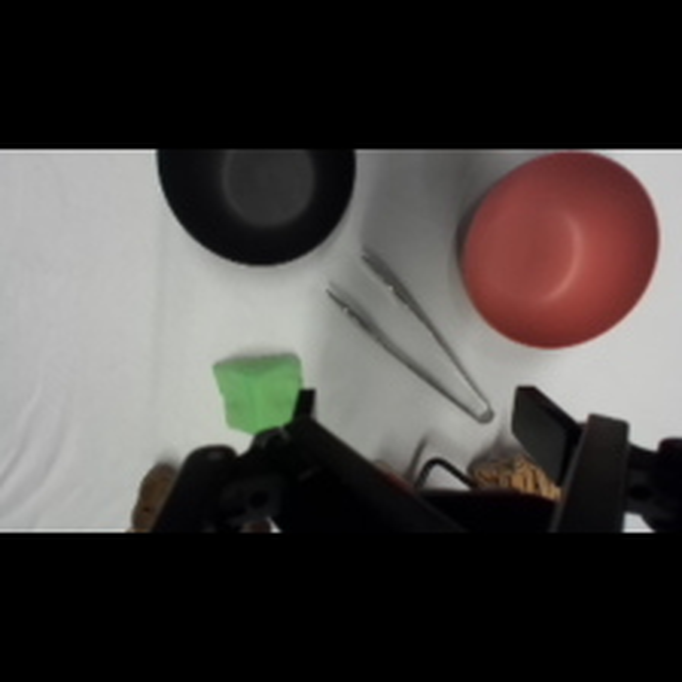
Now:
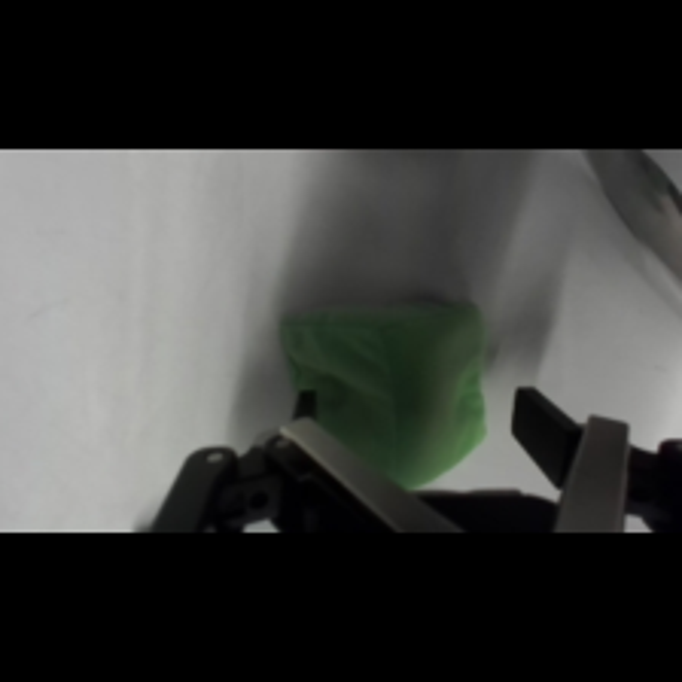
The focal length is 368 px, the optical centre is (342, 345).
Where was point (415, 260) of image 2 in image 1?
[269, 338]
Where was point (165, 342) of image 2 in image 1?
[166, 376]
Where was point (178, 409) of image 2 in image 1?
[172, 405]
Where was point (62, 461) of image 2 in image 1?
[122, 430]
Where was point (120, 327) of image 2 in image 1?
[147, 370]
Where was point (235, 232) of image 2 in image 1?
[193, 330]
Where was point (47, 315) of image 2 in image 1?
[117, 366]
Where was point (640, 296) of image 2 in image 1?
[371, 350]
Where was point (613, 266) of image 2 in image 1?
[356, 337]
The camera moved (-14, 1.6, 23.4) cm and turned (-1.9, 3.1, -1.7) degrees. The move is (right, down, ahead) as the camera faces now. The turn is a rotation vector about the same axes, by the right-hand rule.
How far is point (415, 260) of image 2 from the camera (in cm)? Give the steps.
Match in image 1: (269, 338)
Lens distortion: small
Corrected for the turn = (269, 338) rotated by (1.9, -3.1, 1.7) degrees = (248, 323)
Parallax in x = 248 - 415 = -167 px
Pixels from centre = 248 - 342 = -94 px
Depth = (focal length * move right - pixels from centre * move ahead) / parallax = (368 * (-14) - (-94) * 23.4) / (-167) = (-5152 - (-2199.6)) / (-167) = -2952.4 / (-167) = 17.7 cm
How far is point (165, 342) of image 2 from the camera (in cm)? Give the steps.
Match in image 1: (166, 376)
Lens distortion: small
Corrected for the turn = (166, 376) rotated by (1.9, -3.1, 1.7) degrees = (141, 359)
Parallax in x = 141 - 165 = -24 px
Pixels from centre = 141 - 342 = -201 px
Depth = (focal length * move right - pixels from centre * move ahead) / parallax = (368 * (-14) - (-201) * 23.4) / (-24) = (-5152 - (-4703.4)) / (-24) = -448.6 / (-24) = 18.7 cm
